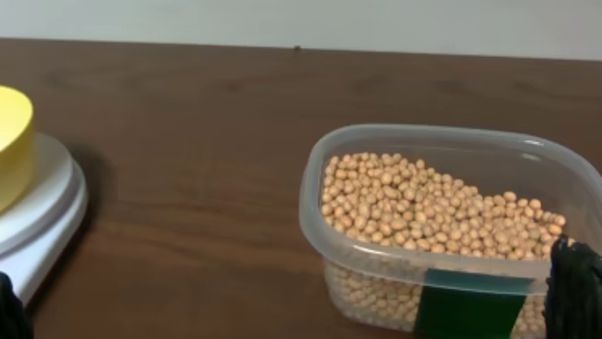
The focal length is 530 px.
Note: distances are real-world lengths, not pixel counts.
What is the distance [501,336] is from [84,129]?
371 mm

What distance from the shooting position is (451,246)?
0.275 m

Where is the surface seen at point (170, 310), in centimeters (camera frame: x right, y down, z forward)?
(-7.6, 8.1, 30.6)

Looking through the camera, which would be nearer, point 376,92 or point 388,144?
point 388,144

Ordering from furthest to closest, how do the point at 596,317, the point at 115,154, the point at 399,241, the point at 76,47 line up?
the point at 76,47
the point at 115,154
the point at 399,241
the point at 596,317

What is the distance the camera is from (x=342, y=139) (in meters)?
0.325

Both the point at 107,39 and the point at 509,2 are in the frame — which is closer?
the point at 509,2

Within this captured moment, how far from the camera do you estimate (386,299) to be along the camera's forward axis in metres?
0.272

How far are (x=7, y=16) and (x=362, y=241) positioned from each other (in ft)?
1.926

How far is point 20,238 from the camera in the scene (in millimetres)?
305

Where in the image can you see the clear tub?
(462, 138)

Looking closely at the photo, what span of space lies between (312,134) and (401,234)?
0.667 feet

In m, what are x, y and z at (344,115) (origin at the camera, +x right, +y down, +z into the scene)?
(0.040, -0.051, 0.490)

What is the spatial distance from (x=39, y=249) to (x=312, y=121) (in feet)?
0.841

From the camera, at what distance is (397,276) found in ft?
0.801

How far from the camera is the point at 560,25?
572mm

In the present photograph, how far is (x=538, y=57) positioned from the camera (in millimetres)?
595

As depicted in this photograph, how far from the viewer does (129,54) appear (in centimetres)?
59.9
